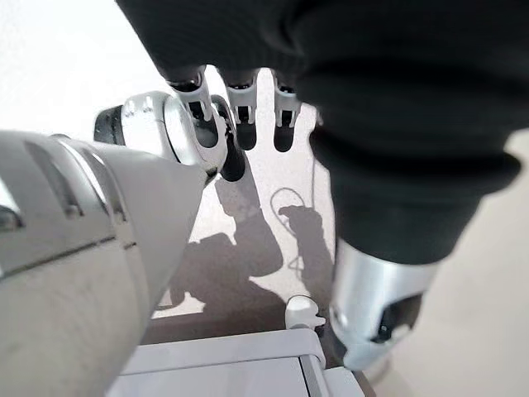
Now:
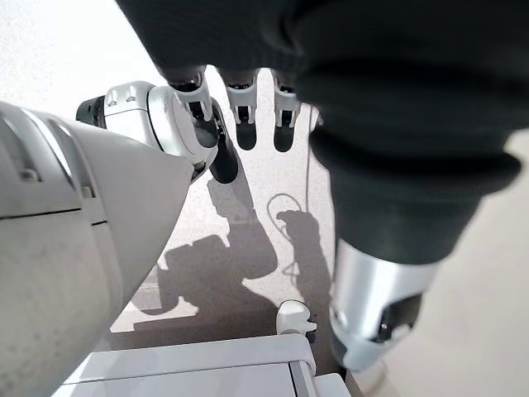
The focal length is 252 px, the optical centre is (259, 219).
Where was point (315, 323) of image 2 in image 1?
[323, 318]
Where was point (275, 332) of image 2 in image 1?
[285, 327]
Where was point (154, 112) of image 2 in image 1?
[170, 123]
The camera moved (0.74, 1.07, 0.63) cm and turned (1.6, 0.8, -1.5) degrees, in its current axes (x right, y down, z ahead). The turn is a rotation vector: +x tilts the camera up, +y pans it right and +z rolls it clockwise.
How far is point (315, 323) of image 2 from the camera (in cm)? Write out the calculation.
Same point in image 1: (323, 318)
Lens distortion: small
With the camera's turn undone = (323, 318) rotated by (-1.6, -0.8, 1.5) degrees = (317, 327)
Disparity in y = 327 - 323 = 4 px, too small to triangulate
Estimated depth ≈ 70.9 cm
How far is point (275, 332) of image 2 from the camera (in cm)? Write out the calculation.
Same point in image 1: (285, 327)
Lens distortion: small
With the camera's turn undone = (285, 327) rotated by (-1.6, -0.8, 1.5) degrees = (279, 336)
Disparity in x = 279 - 275 = 4 px, too small to triangulate
Estimated depth ≈ 71.4 cm
